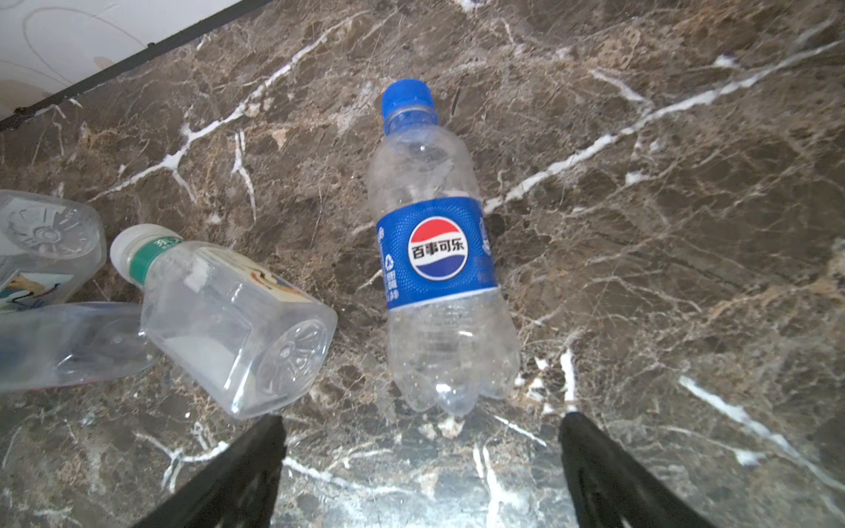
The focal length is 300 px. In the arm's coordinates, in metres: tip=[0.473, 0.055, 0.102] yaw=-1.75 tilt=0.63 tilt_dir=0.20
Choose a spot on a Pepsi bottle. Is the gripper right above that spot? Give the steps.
Pepsi bottle: at (453, 343)
Spot straight below the gripper: (438, 396)
Offset right in the picture ≈ 0.007 m
Offset up in the picture ≈ 0.021 m
Picture right, in the arm's axes = (cos(yaw), sin(yaw)) = (cos(-1.75), sin(-1.75)) = (-0.178, -0.984)
Picture up, in the arm's axes = (-sin(yaw), cos(yaw)) = (0.984, -0.178)
Move = offset right · picture right + offset up · picture up = 0.007 · (-0.178, -0.984) + 0.021 · (0.984, -0.178) = (0.019, -0.011) m
Target = tip + move = (0.473, 0.055) + (0.019, -0.011) = (0.492, 0.044) m
Distance to move = √(0.019² + (-0.011)²) = 0.022 m
Lined up (within 0.02 m)? 0.022 ≥ 0.02, so no
